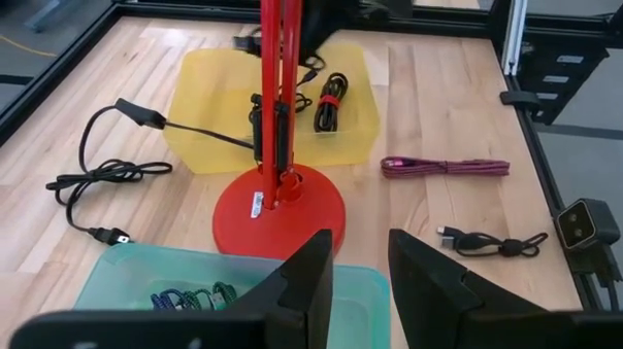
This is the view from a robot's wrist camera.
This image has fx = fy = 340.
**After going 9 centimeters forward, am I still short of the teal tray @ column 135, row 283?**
Yep

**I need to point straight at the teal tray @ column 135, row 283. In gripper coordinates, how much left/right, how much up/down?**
Left by 21 centimeters and down by 15 centimeters

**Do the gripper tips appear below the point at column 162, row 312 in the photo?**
Nope

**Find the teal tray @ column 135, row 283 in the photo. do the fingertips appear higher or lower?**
Higher

